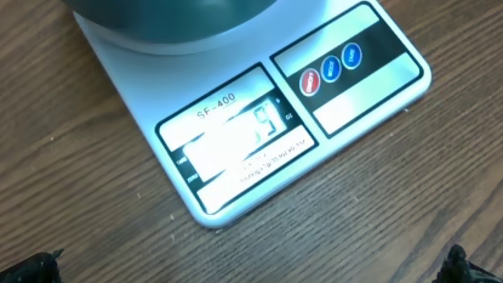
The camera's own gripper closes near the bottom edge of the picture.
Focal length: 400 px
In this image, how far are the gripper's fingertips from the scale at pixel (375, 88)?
The distance from the fingertips to the scale at pixel (375, 88) is 14.8 cm.
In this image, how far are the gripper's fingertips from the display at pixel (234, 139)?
The distance from the fingertips to the display at pixel (234, 139) is 11.5 cm.
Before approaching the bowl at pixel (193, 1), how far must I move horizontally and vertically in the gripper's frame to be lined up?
In the end effector's frame, pointing the fingers straight at the bowl at pixel (193, 1) calls for a shift of 2.2 cm to the left and 5.3 cm up.
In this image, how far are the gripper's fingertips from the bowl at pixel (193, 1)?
The distance from the fingertips to the bowl at pixel (193, 1) is 10.1 cm.
